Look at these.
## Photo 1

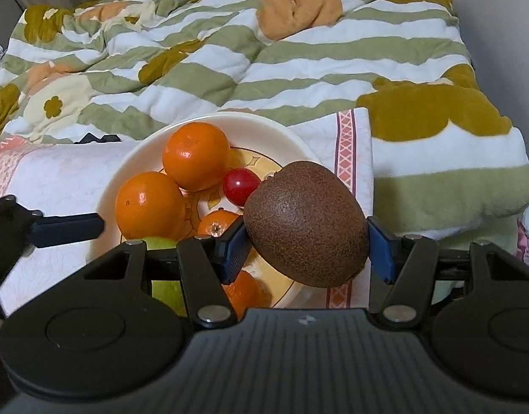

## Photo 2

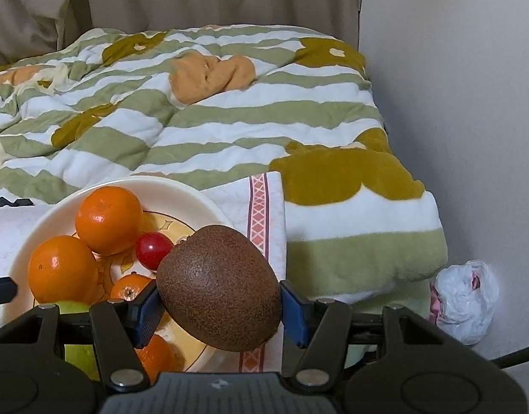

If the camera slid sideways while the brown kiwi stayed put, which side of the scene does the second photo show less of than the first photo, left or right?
Left.
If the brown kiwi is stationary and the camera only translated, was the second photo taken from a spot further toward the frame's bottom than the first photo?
No.
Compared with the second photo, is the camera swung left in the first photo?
Yes.
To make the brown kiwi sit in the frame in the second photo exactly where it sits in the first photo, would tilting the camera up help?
No.
